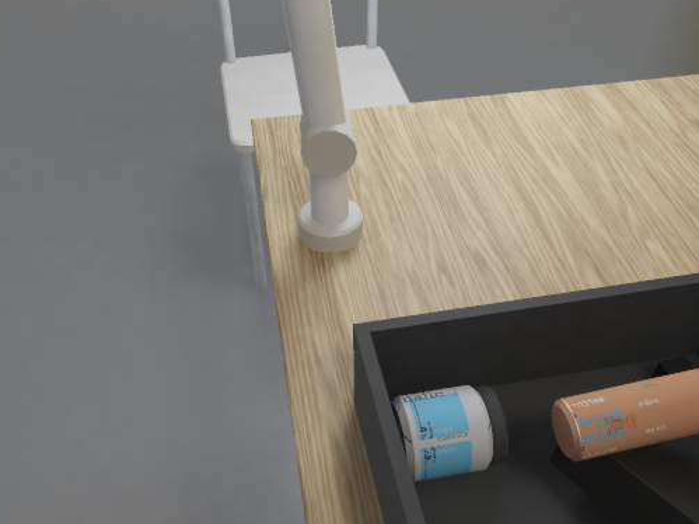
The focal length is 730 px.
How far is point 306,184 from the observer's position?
3.487 ft

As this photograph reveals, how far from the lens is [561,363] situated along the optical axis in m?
0.783

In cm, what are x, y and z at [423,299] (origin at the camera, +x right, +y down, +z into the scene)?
(9.0, 4.5, 88.9)

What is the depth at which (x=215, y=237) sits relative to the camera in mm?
2118

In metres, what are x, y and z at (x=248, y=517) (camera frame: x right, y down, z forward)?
(-0.205, 0.520, 1.470)

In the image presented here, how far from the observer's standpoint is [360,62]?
1.924m

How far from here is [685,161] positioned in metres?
1.096

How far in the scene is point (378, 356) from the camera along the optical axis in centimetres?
71.6

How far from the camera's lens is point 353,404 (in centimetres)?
77.4

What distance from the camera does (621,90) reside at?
125.1 centimetres

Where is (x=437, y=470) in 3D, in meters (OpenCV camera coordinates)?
(0.080, 0.189, 0.662)

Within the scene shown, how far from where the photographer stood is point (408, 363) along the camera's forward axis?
0.732 meters
